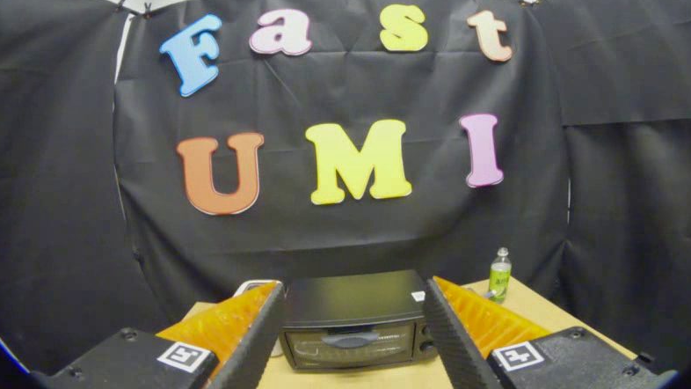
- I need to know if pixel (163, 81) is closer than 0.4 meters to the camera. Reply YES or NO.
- NO
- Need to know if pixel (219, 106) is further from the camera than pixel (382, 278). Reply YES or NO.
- YES
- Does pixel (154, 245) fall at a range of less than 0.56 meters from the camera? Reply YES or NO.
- NO
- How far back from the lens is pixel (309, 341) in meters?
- about 0.48 meters
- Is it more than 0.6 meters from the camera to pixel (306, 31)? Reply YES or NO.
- YES
